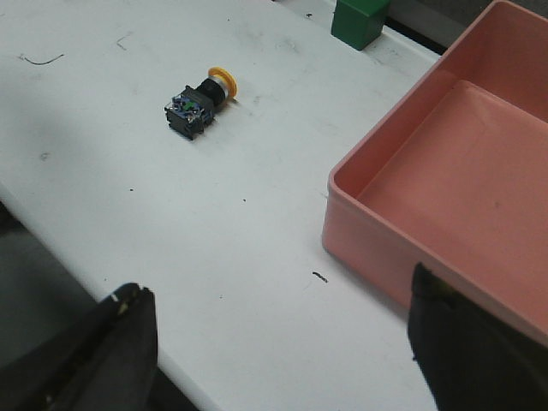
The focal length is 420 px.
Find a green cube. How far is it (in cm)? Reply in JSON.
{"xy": [358, 19], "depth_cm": 50.5}
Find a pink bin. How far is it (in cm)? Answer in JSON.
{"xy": [442, 188], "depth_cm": 42.1}
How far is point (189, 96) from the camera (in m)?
0.43
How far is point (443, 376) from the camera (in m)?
0.10
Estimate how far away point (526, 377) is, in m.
0.07
